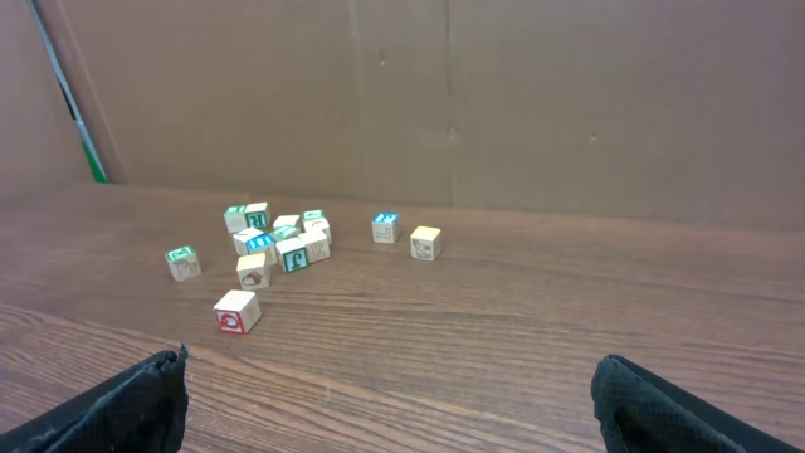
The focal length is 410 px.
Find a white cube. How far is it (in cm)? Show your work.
Pixel: (425, 237)
Endpoints: (425, 227), (425, 259)
Size in the image = 259 − 227 = 32 px
Actual size ≈ 4.0 cm
Depth = focal length × actual size / size in the image = 410 × 4.0 / 32 = 51.2 cm
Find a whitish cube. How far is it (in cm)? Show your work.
Pixel: (292, 251)
Endpoints: (289, 240), (296, 269)
Size in the image = √((296 − 289)² + (269 − 240)²) = 30 px
Actual size ≈ 3.7 cm
Depth = focal length × actual size / size in the image = 410 × 3.7 / 30 = 50.6 cm
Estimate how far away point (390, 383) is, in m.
0.33
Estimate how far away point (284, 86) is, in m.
0.67
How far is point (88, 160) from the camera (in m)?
0.96
